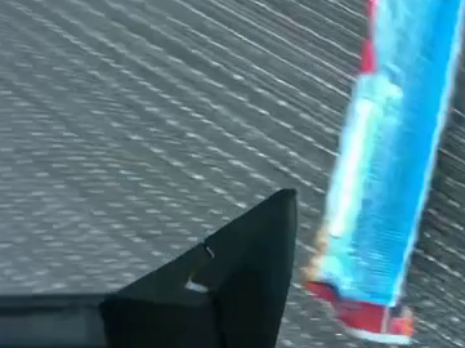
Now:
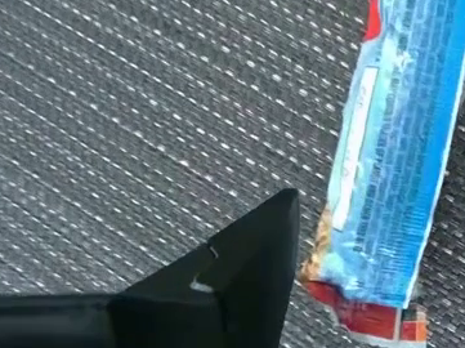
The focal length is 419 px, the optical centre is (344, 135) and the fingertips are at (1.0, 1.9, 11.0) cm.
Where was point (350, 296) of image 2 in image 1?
[346, 295]
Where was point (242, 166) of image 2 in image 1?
[250, 181]
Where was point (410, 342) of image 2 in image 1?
[396, 336]
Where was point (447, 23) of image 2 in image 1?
[430, 62]
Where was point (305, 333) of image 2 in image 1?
[303, 330]
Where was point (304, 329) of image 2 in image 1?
[302, 327]
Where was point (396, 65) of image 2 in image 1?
[387, 96]
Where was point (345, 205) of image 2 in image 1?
[342, 216]
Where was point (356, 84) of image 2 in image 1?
[352, 111]
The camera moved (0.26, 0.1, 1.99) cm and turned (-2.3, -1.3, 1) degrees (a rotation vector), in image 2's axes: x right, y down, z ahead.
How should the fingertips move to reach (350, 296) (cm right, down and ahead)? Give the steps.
Match in image 1: (346, 295)
Lens distortion: small
Without the rotation = (346, 295) rotated by (2.3, 1.3, -1) degrees = (358, 276)
Disparity in y = 276 − 296 = -20 px
Pixels from centre = 276 − 135 = 141 px
Depth = (focal length × move down − pixels from centre × move ahead) / disparity = (419 × 0.1 − 141 × 1.99) / (-20) = (41.9 − 280.59) / (-20) = -238.69 / (-20) = 11.9 cm
Right of the camera = (x − centre x) × depth / focal length = (350 − 344) × 11.9 / 419 = 0.2 cm
Down from the camera = (y − centre y) × depth / focal length = (296 − 135) × 11.9 / 419 = 4.6 cm
Offset = (right, down, depth) − fingertips = (0.2, 4.6, 11.9) − (1.0, 1.9, 11.0) = (-0.8, 2.7, 0.9) cm
Would the fingertips close on that exact spot? no
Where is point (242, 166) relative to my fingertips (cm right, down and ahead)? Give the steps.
Match in image 1: (250, 181)
Lens distortion: small
Without the rotation = (250, 181) rotated by (2.3, 1.3, -1) degrees = (261, 165)
Disparity in x = 261 − 242 = 19 px
Pixels from centre = 261 − 344 = -83 px
Depth = (focal length × move right − pixels from centre × move ahead) / disparity = (419 × 0.26 − (-83) × 1.99) / 19 = (108.94 − (-165.17)) / 19 = 274.11 / 19 = 14.4 cm
Right of the camera = (x − centre x) × depth / focal length = (242 − 344) × 14.4 / 419 = -3.5 cm
Down from the camera = (y − centre y) × depth / focal length = (166 − 135) × 14.4 / 419 = 1.1 cm
Offset = (right, down, depth) − fingertips = (-3.5, 1.1, 14.4) − (1.0, 1.9, 11.0) = (-4.5, -0.8, 3.4) cm
Would the fingertips close on that exact spot? no
